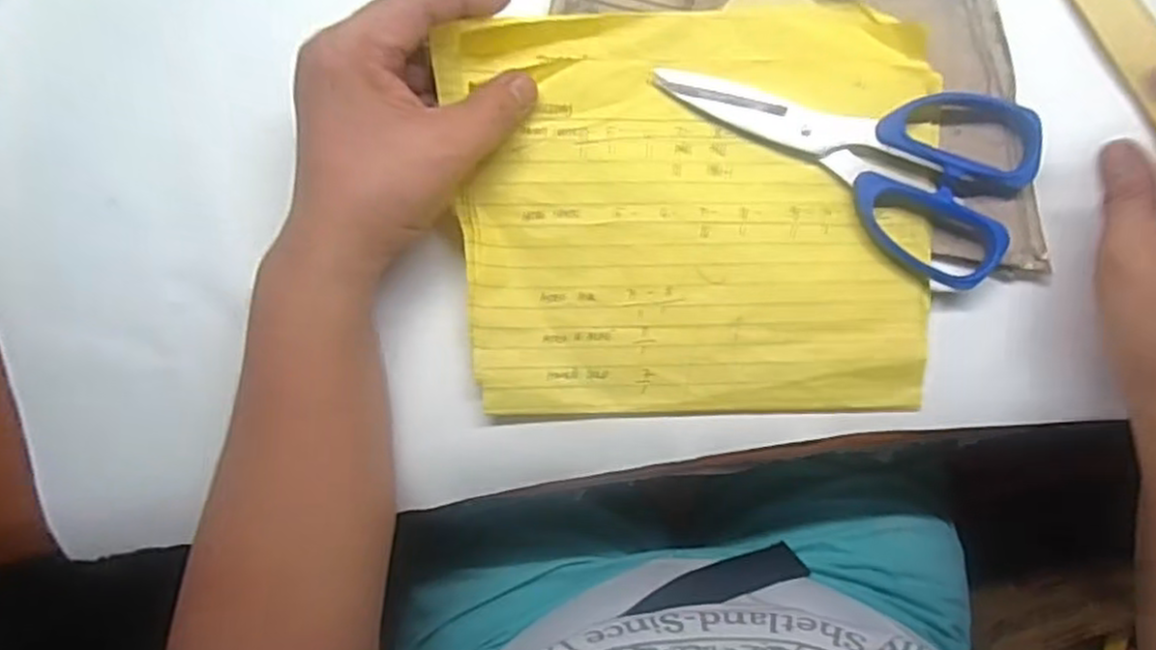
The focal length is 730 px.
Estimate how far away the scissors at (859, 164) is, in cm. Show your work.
Edge pixels: (655, 86), (1039, 118)
Physical size parallel to the image plane ≈ 18.1 cm
Size in pixels = sqrt((1039 - 655)^2 + (118 - 86)^2) = 385 px
Depth = focal length * physical size / size in pixels = 730 * 18.1 / 385 = 34.3 cm
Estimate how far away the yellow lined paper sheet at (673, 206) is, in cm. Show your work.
Edge pixels: (434, 87), (935, 87)
Physical size parallel to the image plane ≈ 23.6 cm
Size in pixels = 935 - 434 = 501 px
Depth = focal length * physical size / size in pixels = 730 * 23.6 / 501 = 34.4 cm
